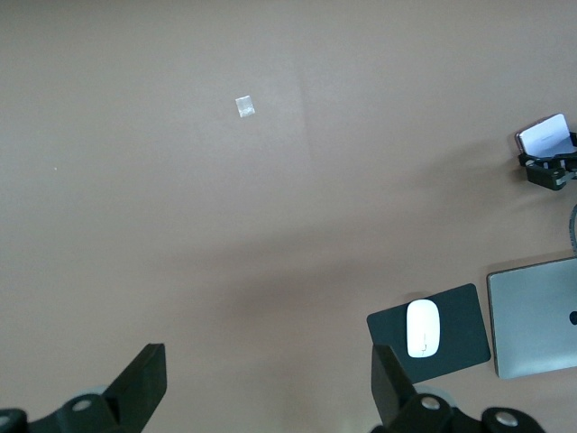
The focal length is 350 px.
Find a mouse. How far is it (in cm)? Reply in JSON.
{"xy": [424, 324], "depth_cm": 62.3}
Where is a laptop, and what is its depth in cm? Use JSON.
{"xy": [532, 298], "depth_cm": 63.3}
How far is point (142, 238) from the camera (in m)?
0.597
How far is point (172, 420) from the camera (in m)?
0.662
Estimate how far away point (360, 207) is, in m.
0.600
